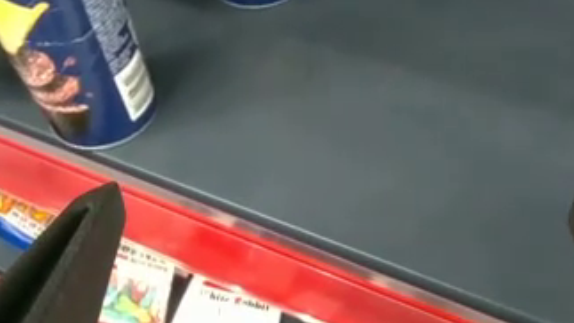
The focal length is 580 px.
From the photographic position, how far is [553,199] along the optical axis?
29.5cm

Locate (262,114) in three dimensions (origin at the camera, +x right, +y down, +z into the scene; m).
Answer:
(-0.014, -0.027, 0.348)

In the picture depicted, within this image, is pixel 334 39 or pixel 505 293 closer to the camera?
pixel 505 293

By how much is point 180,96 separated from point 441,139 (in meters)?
0.158

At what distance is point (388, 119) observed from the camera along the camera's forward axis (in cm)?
33.8

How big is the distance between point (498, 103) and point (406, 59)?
6.4 centimetres

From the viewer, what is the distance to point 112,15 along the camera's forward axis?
286 mm

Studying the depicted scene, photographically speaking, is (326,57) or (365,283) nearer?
(365,283)

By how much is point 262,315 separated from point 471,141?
426 mm

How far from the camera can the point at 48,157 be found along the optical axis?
1.140 ft

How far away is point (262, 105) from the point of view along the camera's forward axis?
353mm

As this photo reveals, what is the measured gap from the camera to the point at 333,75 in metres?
0.365

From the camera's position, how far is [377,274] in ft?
0.892

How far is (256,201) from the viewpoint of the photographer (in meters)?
0.307

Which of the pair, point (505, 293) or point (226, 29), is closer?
point (505, 293)

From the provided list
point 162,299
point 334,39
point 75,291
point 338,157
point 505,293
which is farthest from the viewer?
point 162,299

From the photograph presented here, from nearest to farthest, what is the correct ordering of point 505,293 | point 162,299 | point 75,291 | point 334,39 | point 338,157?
point 75,291
point 505,293
point 338,157
point 334,39
point 162,299

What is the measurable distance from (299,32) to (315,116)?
0.250 ft

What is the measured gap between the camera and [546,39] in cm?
37.5

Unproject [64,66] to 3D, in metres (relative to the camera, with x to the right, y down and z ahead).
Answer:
(-0.105, -0.044, 0.287)

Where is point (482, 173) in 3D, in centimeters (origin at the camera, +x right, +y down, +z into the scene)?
(10.4, 0.7, 30.9)

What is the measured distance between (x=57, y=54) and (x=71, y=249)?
8.11 inches

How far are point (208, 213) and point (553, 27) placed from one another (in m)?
0.252
